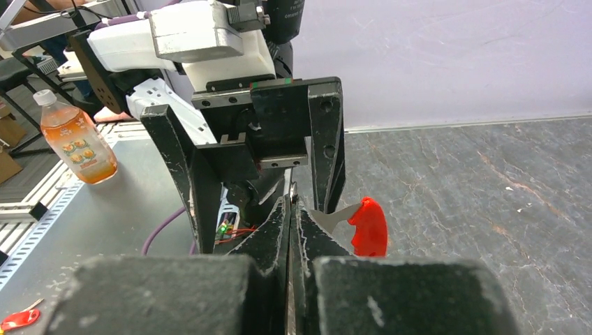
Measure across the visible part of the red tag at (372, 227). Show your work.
Real size ≈ 2.0 cm
Edge pixels: (355, 230), (386, 225)
Size in pixels = √((386 − 355)² + (230 − 225)²) = 31 px
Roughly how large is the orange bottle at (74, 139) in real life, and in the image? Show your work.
Real size ≈ 20.2 cm
Edge pixels: (41, 91), (103, 180)
Size in pixels = √((103 − 41)² + (180 − 91)²) = 108 px
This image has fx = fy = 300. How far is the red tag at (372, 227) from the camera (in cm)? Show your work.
Distance from the camera = focal length × real size / size in pixels = 300 × 2.0 / 31 = 19.4 cm
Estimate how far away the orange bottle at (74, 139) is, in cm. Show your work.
Distance from the camera = focal length × real size / size in pixels = 300 × 20.2 / 108 = 56.1 cm
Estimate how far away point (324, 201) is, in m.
0.212
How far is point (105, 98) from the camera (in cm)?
46.5
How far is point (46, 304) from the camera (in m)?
0.463
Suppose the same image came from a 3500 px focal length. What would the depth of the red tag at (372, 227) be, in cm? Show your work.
Distance from the camera = focal length × real size / size in pixels = 3500 × 2.0 / 31 = 225.8 cm
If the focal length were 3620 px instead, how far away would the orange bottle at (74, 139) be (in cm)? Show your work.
Distance from the camera = focal length × real size / size in pixels = 3620 × 20.2 / 108 = 677.1 cm
